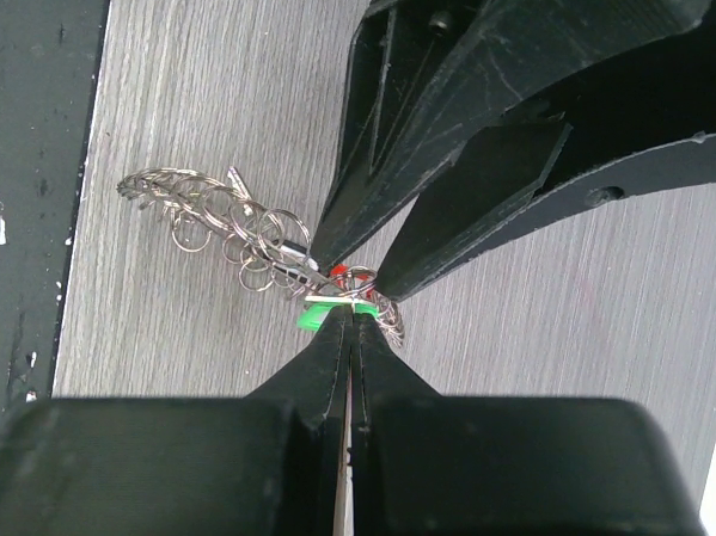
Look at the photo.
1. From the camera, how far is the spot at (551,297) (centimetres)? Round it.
41 cm.
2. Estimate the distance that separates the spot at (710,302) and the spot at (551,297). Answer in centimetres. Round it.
I get 25 cm.
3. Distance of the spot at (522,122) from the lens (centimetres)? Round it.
Roughly 14 cm from the viewpoint.
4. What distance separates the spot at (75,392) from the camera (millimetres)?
Roughly 262 mm.
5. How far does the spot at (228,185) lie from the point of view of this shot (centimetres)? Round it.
Depth: 28 cm.
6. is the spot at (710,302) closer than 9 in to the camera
Nope.
